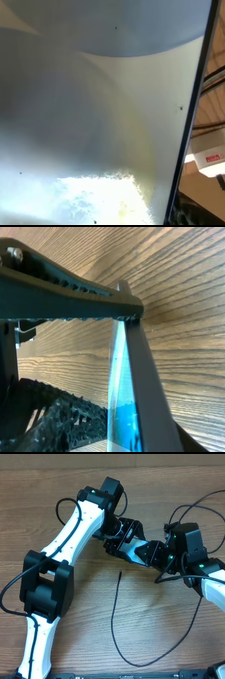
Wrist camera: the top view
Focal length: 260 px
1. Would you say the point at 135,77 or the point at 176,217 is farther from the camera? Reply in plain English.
Looks like the point at 176,217.
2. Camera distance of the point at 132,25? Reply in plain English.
Its depth is about 0.063 meters.
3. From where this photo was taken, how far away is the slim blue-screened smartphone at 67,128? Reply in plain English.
Depth: 0.071 meters.
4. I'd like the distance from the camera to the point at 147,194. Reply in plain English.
It's 0.082 meters away.
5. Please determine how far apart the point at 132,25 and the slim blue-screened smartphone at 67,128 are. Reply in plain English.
~0.031 meters
